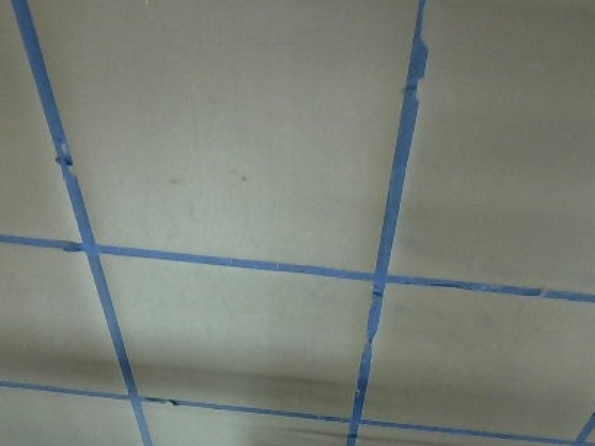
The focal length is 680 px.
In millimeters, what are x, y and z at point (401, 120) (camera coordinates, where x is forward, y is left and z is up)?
(444, -68, 67)

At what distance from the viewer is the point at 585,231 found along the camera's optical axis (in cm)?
49.3

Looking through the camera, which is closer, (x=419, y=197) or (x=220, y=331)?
(x=419, y=197)

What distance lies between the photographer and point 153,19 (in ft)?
1.362

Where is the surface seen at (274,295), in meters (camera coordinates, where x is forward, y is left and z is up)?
(0.584, 0.020, -0.063)

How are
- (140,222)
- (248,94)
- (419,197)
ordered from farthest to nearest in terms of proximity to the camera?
(140,222) → (419,197) → (248,94)

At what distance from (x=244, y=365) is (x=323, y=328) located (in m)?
0.105

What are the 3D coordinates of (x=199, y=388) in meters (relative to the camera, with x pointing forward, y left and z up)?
(0.705, 0.103, -0.174)

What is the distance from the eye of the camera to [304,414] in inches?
28.41

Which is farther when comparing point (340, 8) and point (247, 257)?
point (247, 257)

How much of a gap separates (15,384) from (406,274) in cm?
45.8

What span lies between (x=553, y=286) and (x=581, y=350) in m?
0.096

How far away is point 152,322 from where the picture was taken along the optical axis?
0.631 m

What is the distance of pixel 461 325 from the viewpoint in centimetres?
58.6

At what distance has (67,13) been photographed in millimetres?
420

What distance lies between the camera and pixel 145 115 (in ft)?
1.527

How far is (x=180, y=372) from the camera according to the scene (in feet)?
2.256

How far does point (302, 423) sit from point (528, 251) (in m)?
0.344

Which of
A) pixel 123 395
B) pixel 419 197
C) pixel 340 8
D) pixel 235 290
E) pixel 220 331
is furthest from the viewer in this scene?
pixel 123 395

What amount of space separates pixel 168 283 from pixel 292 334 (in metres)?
0.123

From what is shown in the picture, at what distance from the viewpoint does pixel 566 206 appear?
47.8cm

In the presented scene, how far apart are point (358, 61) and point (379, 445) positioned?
487 millimetres

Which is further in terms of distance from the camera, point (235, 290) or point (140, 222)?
point (235, 290)
